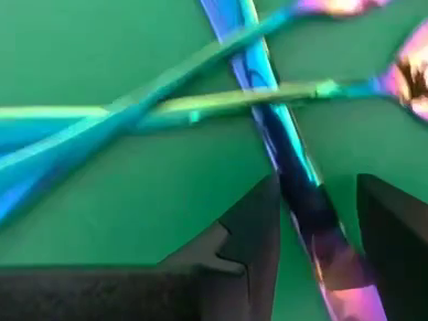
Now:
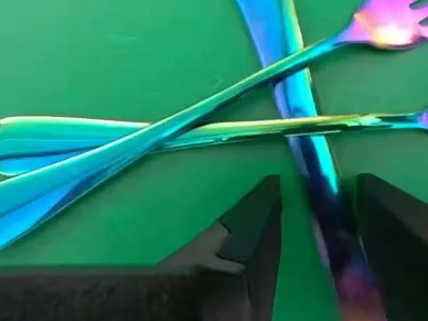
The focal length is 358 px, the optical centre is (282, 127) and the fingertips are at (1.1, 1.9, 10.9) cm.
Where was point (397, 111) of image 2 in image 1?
[355, 78]
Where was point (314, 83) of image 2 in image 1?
[272, 55]
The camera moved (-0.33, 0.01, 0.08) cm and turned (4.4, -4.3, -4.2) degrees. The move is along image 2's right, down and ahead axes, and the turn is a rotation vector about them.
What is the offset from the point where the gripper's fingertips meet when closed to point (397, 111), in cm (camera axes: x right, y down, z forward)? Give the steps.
In image 1: (355, 78)
Lens distortion: small
Without the rotation = (355, 78) rotated by (-4.4, 4.3, 4.2) degrees = (385, 112)
Parallax in x = 385 − 397 = -12 px
Pixels from centre = 385 − 282 = 103 px
Depth = (focal length × move right − pixels from centre × move ahead) ÷ parallax = (358 × (-0.33) − 103 × 0.08) ÷ (-12) = (-118.14 − 8.24) ÷ (-12) = -126.38 ÷ (-12) = 10.5 cm
Right of the camera = (x − centre x) × depth ÷ focal length = (397 − 282) × 10.5 ÷ 358 = 3.4 cm
Down from the camera = (y − centre y) × depth ÷ focal length = (111 − 127) × 10.5 ÷ 358 = -0.5 cm
Offset = (right, down, depth) − fingertips = (3.4, -0.5, 10.5) − (1.1, 1.9, 10.9) = (2.3, -2.4, -0.4) cm
Is that point where the fingertips would close? no
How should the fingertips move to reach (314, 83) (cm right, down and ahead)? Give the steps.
In image 1: (272, 55)
Lens distortion: small
Without the rotation = (272, 55) rotated by (-4.4, 4.3, 4.2) degrees = (303, 84)
Parallax in x = 303 − 314 = -11 px
Pixels from centre = 303 − 282 = 21 px
Depth = (focal length × move right − pixels from centre × move ahead) ÷ parallax = (358 × (-0.33) − 21 × 0.08) ÷ (-11) = (-118.14 − 1.68) ÷ (-11) = -119.82 ÷ (-11) = 10.9 cm
Right of the camera = (x − centre x) × depth ÷ focal length = (314 − 282) × 10.9 ÷ 358 = 1.0 cm
Down from the camera = (y − centre y) × depth ÷ focal length = (83 − 127) × 10.9 ÷ 358 = -1.3 cm
Offset = (right, down, depth) − fingertips = (1.0, -1.3, 10.9) − (1.1, 1.9, 10.9) = (-0.1, -3.2, 0.0) cm
Is that point where the fingertips would close? no
